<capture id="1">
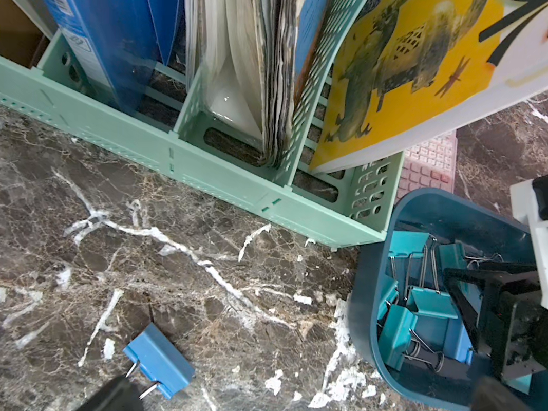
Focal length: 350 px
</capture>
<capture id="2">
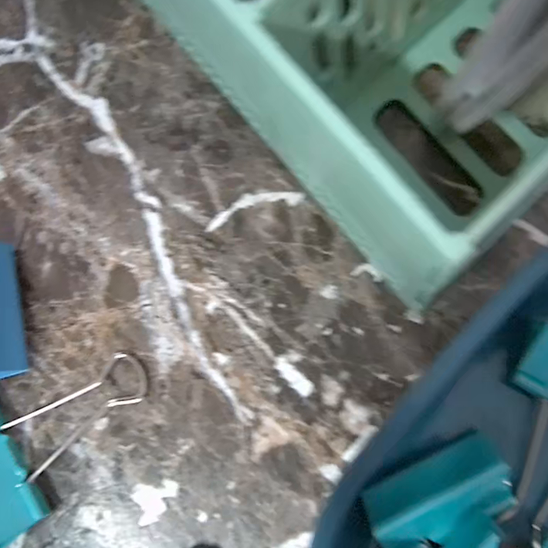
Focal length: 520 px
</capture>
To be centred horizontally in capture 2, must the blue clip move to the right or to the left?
Left

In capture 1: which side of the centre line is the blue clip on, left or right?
Left

